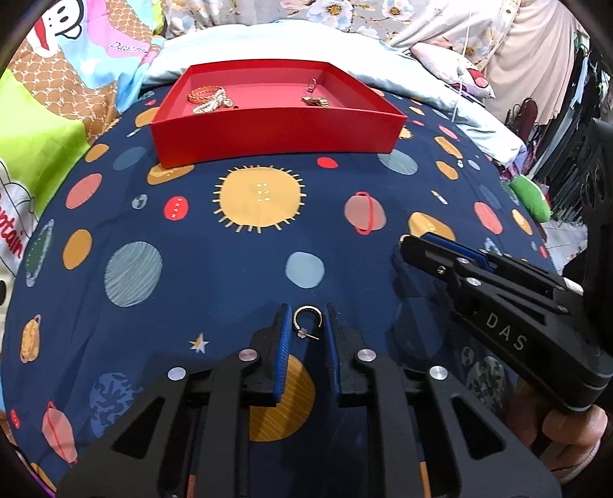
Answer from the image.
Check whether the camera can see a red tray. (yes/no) yes
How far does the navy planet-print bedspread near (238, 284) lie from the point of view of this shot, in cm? From the viewpoint of this photo, the navy planet-print bedspread near (238, 284) is 13.4cm away.
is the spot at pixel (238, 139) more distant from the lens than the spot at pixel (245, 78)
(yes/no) no
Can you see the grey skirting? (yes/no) no
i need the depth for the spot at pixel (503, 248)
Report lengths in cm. In this image, the depth of the spot at pixel (503, 248) is roughly 19.5cm.
